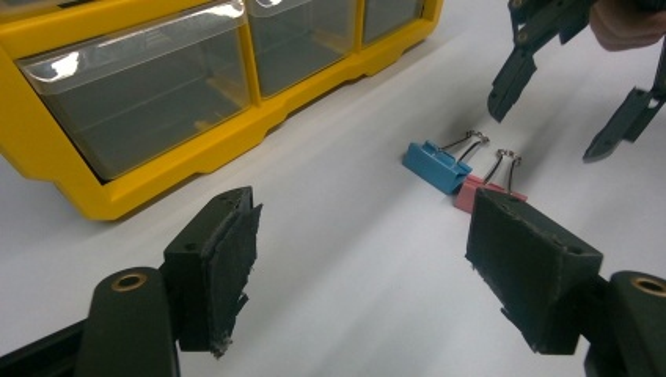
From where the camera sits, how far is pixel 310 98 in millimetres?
298

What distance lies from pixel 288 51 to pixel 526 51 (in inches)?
6.49

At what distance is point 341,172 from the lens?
25.8 cm

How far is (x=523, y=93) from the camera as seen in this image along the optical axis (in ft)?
1.094

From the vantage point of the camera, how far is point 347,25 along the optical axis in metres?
0.302

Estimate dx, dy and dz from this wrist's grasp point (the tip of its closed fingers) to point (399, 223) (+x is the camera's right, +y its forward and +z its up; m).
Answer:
(0.035, 0.114, -0.016)

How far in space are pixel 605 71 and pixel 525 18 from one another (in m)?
0.240

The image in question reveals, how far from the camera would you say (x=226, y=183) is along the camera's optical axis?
0.813 feet

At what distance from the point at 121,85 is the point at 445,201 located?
0.213m

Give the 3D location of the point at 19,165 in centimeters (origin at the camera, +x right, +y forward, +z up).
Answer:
(-14.8, 16.0, 1.1)

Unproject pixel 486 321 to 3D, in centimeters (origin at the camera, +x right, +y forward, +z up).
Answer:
(8.3, 18.5, -7.2)

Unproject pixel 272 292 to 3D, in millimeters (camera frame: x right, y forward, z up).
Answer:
(-34, 194, -59)

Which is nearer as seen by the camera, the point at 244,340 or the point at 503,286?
the point at 503,286

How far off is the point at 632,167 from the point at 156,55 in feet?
1.139

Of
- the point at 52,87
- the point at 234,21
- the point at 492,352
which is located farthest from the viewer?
the point at 234,21

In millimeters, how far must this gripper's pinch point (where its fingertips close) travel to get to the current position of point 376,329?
97

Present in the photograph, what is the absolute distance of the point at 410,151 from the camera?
25.2 centimetres

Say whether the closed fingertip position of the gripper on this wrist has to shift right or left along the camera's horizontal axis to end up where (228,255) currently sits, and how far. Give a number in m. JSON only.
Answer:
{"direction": "left", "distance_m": 0.034}

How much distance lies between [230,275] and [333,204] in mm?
158

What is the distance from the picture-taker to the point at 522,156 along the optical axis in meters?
0.274

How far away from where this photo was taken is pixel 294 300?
0.627 ft

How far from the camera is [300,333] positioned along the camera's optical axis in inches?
7.05

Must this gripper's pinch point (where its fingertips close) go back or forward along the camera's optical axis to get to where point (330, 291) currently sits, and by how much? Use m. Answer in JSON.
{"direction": "forward", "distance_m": 0.082}

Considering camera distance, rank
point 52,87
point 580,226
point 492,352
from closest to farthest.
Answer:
point 52,87 < point 492,352 < point 580,226

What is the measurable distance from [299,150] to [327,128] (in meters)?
0.036

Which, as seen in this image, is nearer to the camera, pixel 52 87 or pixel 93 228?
pixel 52 87
